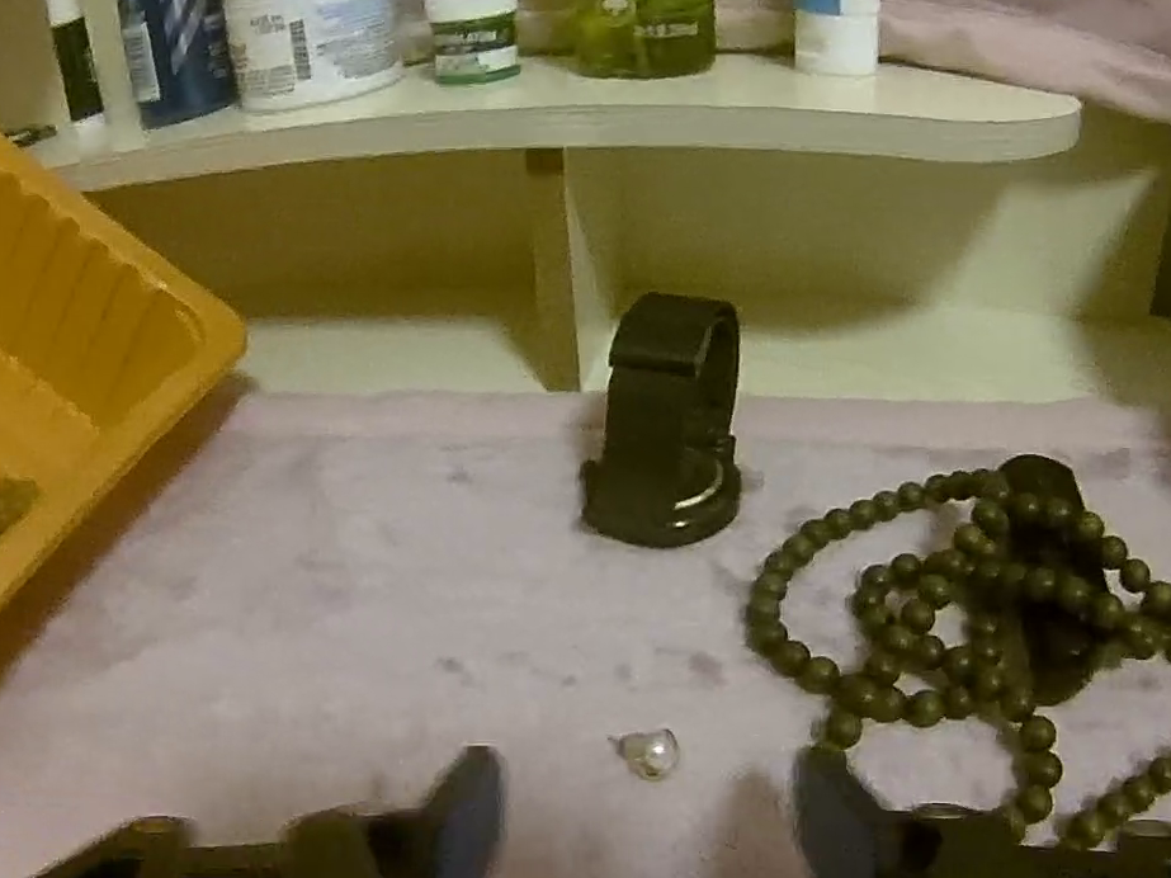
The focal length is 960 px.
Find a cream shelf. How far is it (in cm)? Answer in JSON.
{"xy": [650, 109], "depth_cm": 25.0}
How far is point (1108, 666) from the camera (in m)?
0.200
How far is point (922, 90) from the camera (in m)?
0.265
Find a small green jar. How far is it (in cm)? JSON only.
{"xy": [472, 33], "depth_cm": 27.7}
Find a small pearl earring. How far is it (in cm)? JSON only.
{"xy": [650, 753], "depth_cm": 18.6}
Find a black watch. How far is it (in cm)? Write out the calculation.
Pixel: (669, 439)
Opposite edges: (661, 293), (661, 548)
Size in pixels = 548 - 293 = 255 px
Real size ≈ 6.7 cm
Distance from the camera = focal length * real size / size in pixels = 960 * 6.7 / 255 = 25.2 cm
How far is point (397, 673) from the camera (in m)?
0.210
